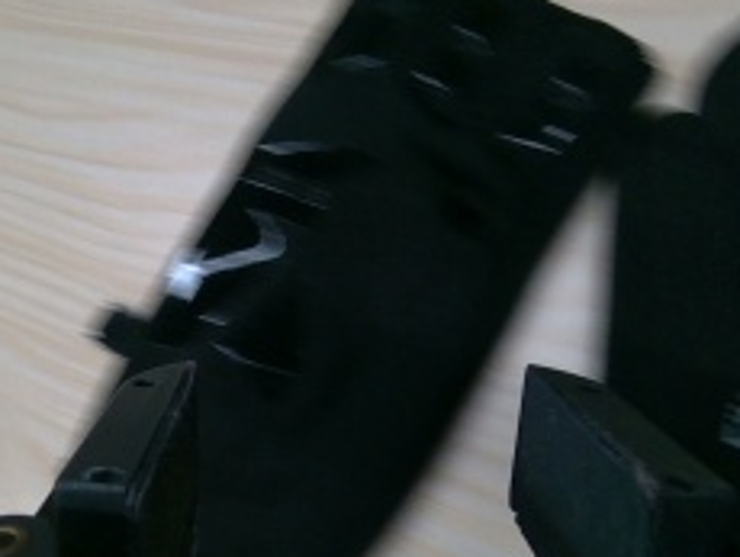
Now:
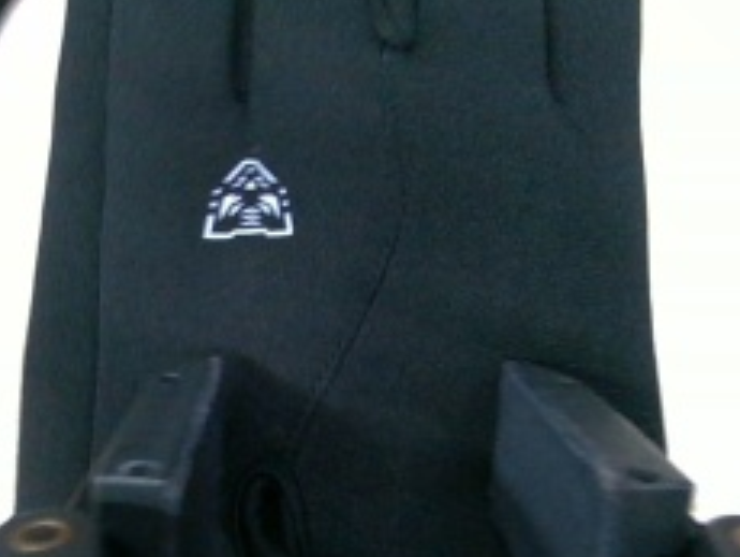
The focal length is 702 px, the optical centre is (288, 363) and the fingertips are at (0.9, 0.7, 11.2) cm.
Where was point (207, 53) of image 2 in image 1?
[722, 287]
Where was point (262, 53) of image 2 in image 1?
out of view
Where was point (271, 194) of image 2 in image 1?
out of view
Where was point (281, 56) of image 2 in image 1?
out of view
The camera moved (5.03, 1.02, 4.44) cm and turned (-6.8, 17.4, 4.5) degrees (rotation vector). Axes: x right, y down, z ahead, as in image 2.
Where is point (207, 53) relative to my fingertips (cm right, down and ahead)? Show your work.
Match in image 1: (722, 287)
Lens distortion: small
Without the rotation = (722, 287) rotated by (6.8, -17.4, -4.5) degrees = (464, 193)
Disparity in x = 464 - 207 = 257 px
Pixels from centre = 464 - 288 = 176 px
Depth = (focal length × move right - pixels from centre × move ahead) / disparity = (702 × 5.03 - 176 × 4.44) / 257 = (3531.06 - 781.44) / 257 = 2749.62 / 257 = 10.7 cm
Right of the camera = (x - centre x) × depth / focal length = (207 - 288) × 10.7 / 702 = -1.2 cm
Down from the camera = (y - centre y) × depth / focal length = (53 - 363) × 10.7 / 702 = -4.7 cm
From the fingertips = (right, down, depth) - fingertips = (-1.2, -4.7, 10.7) - (0.9, 0.7, 11.2) = (-2.1, -5.4, -0.5) cm
Between the fingers? no
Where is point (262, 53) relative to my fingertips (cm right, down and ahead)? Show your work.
Match in image 1: out of view, so can't triangulate
Depth ≈ 10.6 cm
Right of the camera = (x - centre x) × depth / focal length = (262 - 288) × 10.6 / 702 = -0.4 cm
Down from the camera = (y - centre y) × depth / focal length = (53 - 363) × 10.6 / 702 = -4.7 cm
From the fingertips = (right, down, depth) - fingertips = (-0.4, -4.7, 10.6) - (0.9, 0.7, 11.2) = (-1.3, -5.4, -0.6) cm
Between the fingers? no
